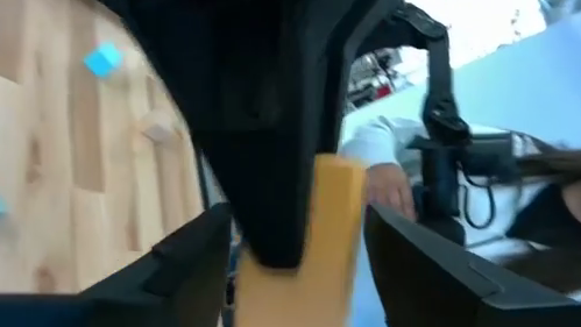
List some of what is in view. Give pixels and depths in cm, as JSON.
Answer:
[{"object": "bench", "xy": [35, 154], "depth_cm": 35.3}, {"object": "orange block", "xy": [305, 260], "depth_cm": 10.0}]

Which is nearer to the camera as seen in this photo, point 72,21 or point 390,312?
point 390,312

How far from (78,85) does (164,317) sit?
46.5cm

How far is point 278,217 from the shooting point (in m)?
0.091

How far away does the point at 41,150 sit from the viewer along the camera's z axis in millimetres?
361

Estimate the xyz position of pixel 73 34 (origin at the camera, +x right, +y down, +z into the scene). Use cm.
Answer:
(-27.6, -16.5, 46.1)

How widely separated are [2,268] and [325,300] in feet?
1.024

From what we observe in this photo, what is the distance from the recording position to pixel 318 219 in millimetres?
98

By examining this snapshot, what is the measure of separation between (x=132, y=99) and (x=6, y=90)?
0.582 feet

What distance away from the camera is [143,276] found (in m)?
0.063

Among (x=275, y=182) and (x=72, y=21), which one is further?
(x=72, y=21)

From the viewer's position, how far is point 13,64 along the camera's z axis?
14.49 inches

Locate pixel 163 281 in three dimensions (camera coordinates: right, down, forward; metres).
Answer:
(-0.021, 0.020, 0.062)

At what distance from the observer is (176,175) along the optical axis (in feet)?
1.787

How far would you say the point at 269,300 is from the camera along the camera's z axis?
10.2 cm

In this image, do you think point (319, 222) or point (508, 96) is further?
point (508, 96)

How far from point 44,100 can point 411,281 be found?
0.429 metres

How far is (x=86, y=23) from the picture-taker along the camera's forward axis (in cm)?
49.1
